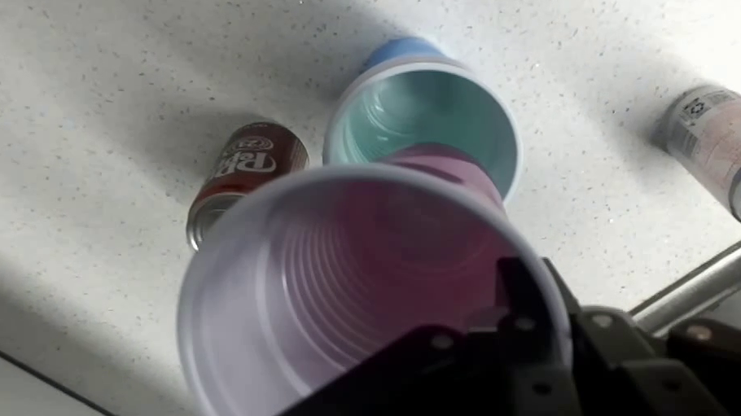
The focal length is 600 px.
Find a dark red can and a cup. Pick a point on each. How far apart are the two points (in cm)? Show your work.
Dark red can: at (264, 154), depth ~ 35.5 cm
Cup: at (416, 101), depth ~ 37.7 cm
Offset across the image ~ 9.7 cm
Depth offset = 37.7 - 35.5 = 2.2 cm
Distance = sqrt(offset across the image**2 + depth offset**2) = sqrt(9.7**2 + 2.2**2) = 9.9 cm
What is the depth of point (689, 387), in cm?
9.7
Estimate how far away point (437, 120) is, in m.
0.373
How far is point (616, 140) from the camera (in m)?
0.421
